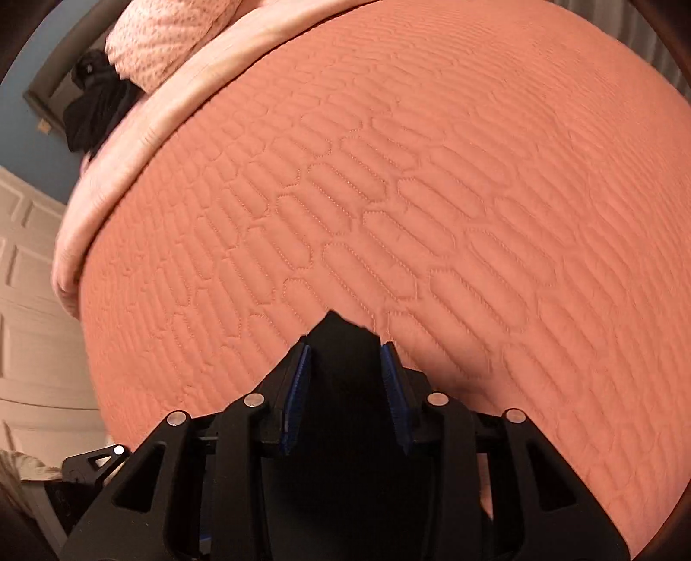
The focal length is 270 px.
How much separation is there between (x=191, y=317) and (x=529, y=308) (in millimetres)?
245

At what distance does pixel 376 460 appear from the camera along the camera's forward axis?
116 millimetres

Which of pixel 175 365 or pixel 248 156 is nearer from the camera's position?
pixel 175 365

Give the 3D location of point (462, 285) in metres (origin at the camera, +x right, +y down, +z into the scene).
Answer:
(0.067, 0.003, 0.143)

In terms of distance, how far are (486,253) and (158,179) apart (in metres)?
0.388

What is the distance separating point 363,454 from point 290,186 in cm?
19.0

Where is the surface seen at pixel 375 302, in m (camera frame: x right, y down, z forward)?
(0.018, 0.014, 0.155)

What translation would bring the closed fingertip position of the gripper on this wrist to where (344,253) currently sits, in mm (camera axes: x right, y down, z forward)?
(-1, -53, 40)

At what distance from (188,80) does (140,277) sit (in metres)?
0.341

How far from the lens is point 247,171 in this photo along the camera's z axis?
0.721 feet

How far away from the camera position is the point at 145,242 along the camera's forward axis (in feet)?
0.826

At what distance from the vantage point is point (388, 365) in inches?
4.02

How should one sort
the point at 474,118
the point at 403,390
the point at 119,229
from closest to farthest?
the point at 403,390, the point at 474,118, the point at 119,229

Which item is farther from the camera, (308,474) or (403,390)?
(308,474)

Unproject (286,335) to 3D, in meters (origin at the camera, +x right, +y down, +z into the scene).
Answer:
(-0.038, 0.036, 0.166)

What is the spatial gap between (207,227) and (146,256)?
0.109m

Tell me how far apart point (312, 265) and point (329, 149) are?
9.9cm

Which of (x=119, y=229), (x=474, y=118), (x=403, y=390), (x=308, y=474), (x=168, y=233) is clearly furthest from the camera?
(x=119, y=229)

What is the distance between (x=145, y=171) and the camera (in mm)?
307

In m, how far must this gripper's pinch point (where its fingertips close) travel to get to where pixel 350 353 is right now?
0.012

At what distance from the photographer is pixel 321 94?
0.223m

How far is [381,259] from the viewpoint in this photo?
161 mm

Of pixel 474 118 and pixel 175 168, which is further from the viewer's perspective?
pixel 175 168

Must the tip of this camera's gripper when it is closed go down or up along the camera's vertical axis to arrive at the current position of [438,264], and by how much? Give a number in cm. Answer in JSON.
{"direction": "up", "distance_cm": 4.5}

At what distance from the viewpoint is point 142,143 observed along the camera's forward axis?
0.979ft

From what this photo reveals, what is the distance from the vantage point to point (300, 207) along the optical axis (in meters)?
0.189

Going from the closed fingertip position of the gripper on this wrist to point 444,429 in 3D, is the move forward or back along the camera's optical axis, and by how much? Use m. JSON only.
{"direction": "back", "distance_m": 0.067}
